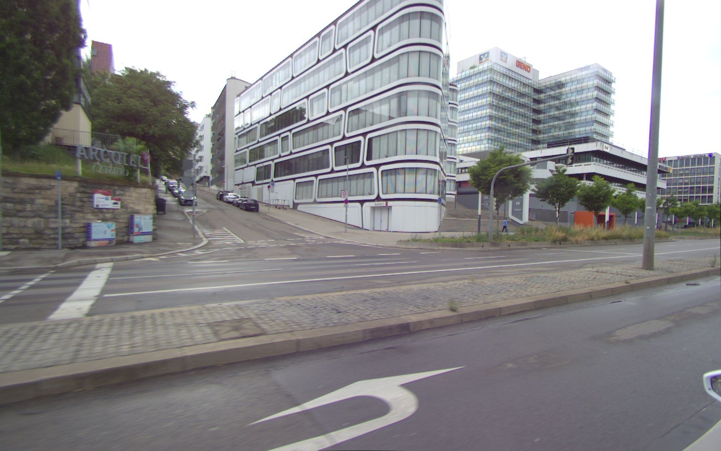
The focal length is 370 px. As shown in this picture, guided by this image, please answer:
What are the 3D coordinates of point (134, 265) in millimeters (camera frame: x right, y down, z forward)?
(-7573, 1199, 12268)

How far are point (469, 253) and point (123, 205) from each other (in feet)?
57.0

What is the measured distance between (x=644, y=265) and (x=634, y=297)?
5.04 m

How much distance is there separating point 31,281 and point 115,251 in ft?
18.7

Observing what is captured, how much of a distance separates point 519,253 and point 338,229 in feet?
51.0

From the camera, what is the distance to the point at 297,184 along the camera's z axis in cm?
5292

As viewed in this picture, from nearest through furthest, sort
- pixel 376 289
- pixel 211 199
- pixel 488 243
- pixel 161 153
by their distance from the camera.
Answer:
pixel 376 289, pixel 488 243, pixel 161 153, pixel 211 199

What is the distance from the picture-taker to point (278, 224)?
31.3 m

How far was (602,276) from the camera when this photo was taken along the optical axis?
9.30 m

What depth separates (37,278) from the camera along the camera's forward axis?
373 inches

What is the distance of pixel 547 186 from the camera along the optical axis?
3219 centimetres

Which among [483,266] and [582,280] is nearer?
[582,280]

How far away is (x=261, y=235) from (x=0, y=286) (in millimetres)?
15922

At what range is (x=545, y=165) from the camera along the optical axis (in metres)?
74.3

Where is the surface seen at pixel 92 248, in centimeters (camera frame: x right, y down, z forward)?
(-1110, 79, 1516)

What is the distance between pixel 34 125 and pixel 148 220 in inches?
268

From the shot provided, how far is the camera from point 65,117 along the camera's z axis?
24.6 meters

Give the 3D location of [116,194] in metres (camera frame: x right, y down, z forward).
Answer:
(-12.10, -1.57, 18.17)

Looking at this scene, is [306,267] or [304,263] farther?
[304,263]

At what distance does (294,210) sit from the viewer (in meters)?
47.6

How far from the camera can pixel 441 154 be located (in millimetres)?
41797

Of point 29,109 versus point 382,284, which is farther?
point 29,109

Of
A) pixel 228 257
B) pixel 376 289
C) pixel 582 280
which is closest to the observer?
pixel 376 289
